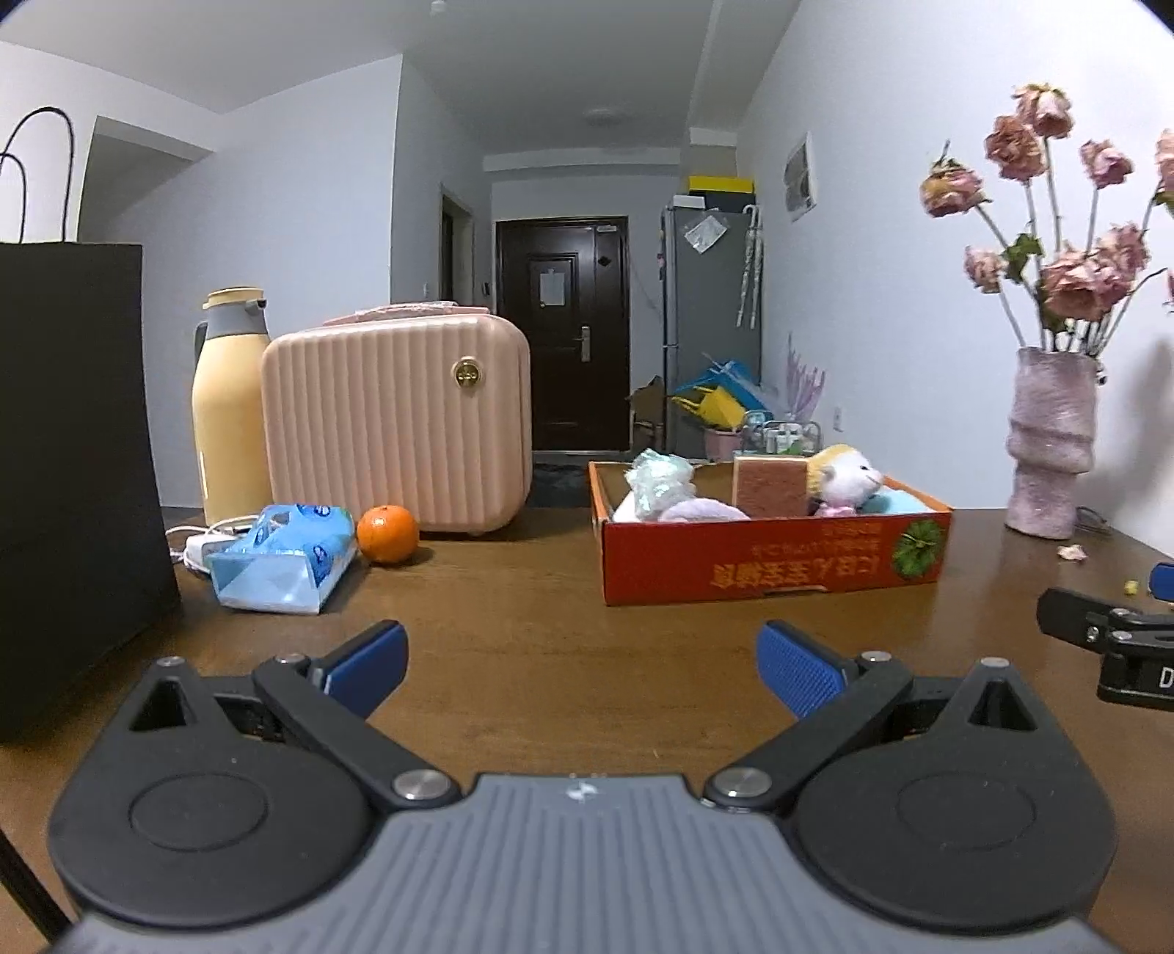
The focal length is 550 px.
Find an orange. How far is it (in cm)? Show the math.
Pixel: (389, 531)
Edges: (387, 505), (387, 563)
Size in the image = 563 - 505 = 58 px
Physical size ~ 5.7 cm
Distance = focal length * physical size / size in the image = 550 * 5.7 / 58 = 54.1 cm
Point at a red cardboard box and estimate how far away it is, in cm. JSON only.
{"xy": [833, 555], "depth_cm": 42.6}
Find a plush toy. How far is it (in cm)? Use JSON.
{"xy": [841, 478], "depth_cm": 46.5}
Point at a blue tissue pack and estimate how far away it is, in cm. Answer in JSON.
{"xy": [287, 564], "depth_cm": 39.3}
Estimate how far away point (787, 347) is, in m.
2.49
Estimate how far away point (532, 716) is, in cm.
29.5
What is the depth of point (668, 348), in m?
3.04
